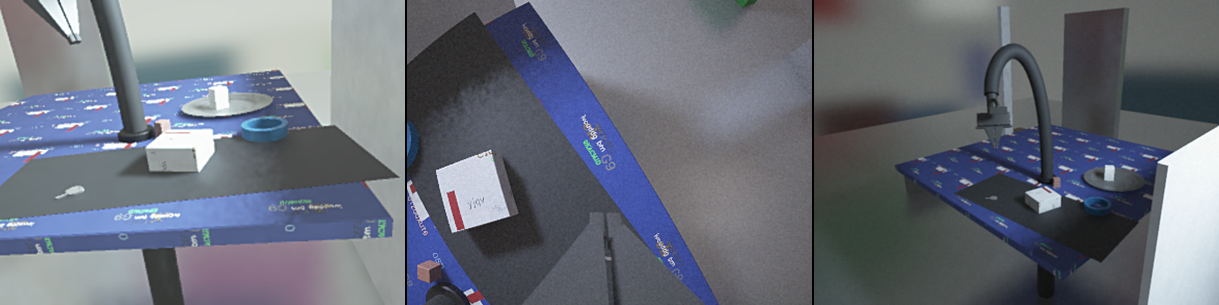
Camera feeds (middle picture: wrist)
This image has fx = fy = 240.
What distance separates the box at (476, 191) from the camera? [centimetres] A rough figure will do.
30 cm
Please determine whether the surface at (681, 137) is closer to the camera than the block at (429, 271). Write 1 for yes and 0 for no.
0
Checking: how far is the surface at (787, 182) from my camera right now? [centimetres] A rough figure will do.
111 cm
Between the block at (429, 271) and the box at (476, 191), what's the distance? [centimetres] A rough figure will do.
17 cm
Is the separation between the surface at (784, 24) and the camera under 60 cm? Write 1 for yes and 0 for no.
0
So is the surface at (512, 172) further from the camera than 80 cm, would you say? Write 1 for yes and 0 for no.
0
